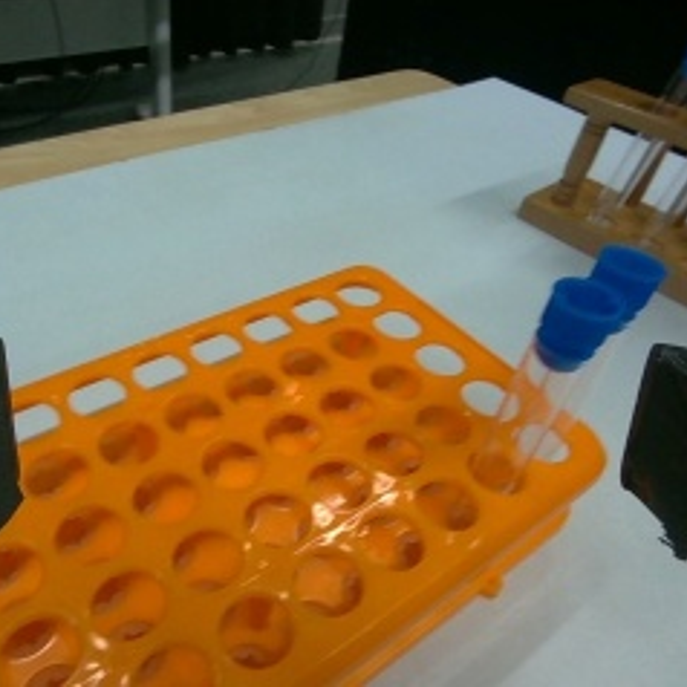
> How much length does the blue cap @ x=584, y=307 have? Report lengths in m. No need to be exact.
about 0.02 metres
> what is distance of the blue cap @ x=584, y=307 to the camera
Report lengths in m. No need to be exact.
about 0.15 metres
